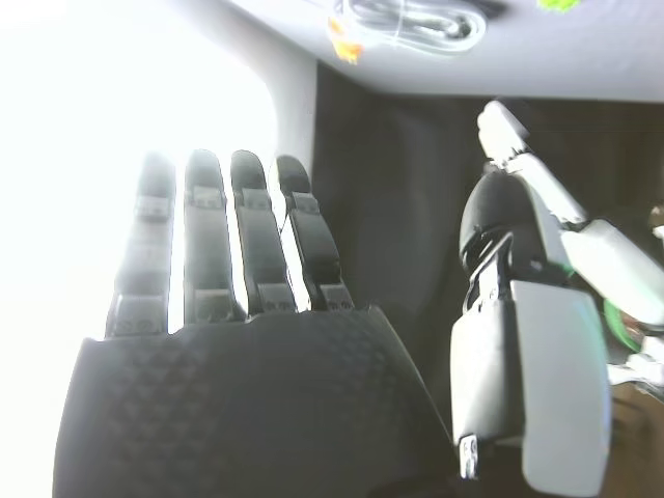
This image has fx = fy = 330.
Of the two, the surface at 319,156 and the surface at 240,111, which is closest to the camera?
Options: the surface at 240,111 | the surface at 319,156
the surface at 240,111

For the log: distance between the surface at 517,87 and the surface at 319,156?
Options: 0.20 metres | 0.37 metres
0.37 metres

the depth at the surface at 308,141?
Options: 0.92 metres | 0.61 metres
0.61 metres

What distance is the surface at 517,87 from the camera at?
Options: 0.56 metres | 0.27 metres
0.56 metres

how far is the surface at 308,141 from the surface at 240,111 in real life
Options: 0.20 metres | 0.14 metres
0.14 metres

